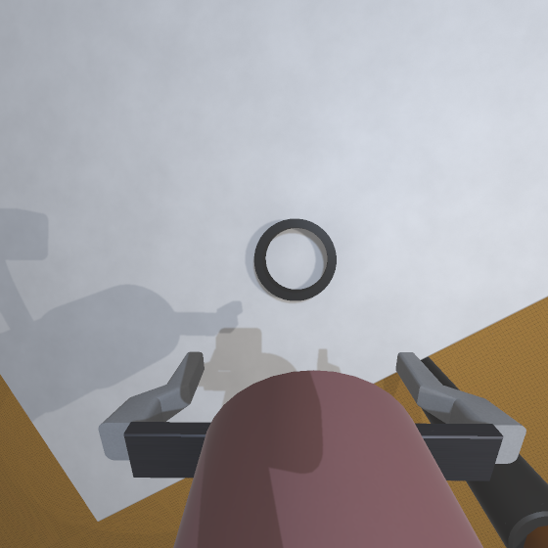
Relative to the camera, the spot at pixel (x=471, y=270) sits at a depth of thirty-two centimetres.
Relative to the camera, the spot at pixel (x=68, y=339) sits at a depth of forty-two centimetres.
Relative to the camera, the spot at pixel (x=417, y=132) sits at a depth of thirty-two centimetres.
Relative to the camera, the spot at pixel (x=42, y=536) sits at a depth of one hundred thirty-two centimetres.
Relative to the camera, the spot at pixel (x=8, y=264) sits at a depth of forty-two centimetres.
Relative to the camera, the spot at pixel (x=11, y=456) sits at a depth of one hundred twenty-nine centimetres.
The spot at pixel (x=8, y=264) and the spot at pixel (x=68, y=339) are fourteen centimetres apart.
